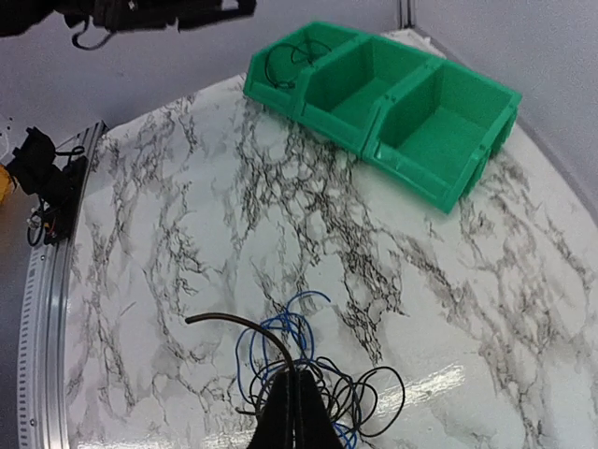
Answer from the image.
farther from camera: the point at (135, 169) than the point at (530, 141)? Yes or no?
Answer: Yes
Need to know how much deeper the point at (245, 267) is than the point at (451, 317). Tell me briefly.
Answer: By about 79mm.
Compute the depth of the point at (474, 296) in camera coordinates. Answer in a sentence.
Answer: The camera is 277mm from the point at (474, 296).
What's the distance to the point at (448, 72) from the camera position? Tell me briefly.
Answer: Estimated at 357mm.
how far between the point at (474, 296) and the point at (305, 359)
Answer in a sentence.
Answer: I get 176mm.
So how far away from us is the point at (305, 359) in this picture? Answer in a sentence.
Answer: Its depth is about 284mm.
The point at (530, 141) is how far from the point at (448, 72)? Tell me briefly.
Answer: Close to 152mm.
